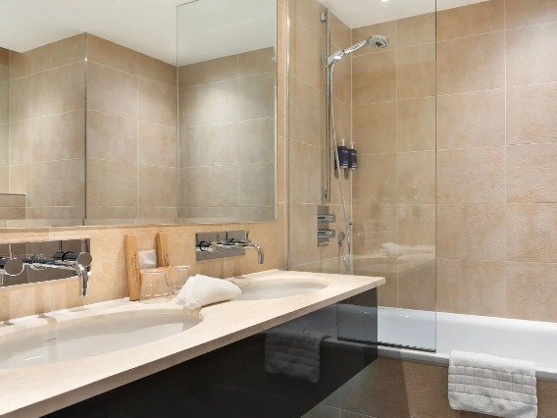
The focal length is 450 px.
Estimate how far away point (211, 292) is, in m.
1.384
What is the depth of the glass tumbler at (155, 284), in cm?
144.8
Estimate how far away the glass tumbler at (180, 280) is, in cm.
153.2
